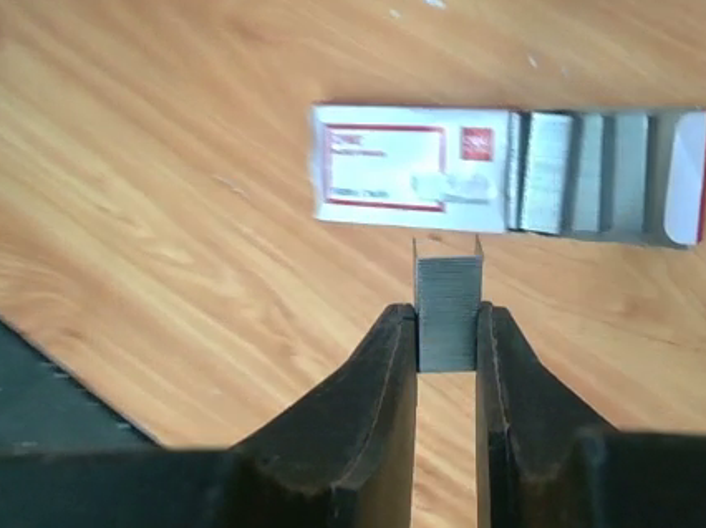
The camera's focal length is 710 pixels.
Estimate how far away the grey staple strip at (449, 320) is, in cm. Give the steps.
Actual size ~ 2.2 cm
Edge pixels: (449, 257), (449, 369)
Size in the image = 369 - 257 = 112 px
Distance from the camera = focal length * actual size / size in the image = 710 * 2.2 / 112 = 13.9 cm
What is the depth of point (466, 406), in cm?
24.8
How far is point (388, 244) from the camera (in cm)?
24.8
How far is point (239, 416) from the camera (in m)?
0.283
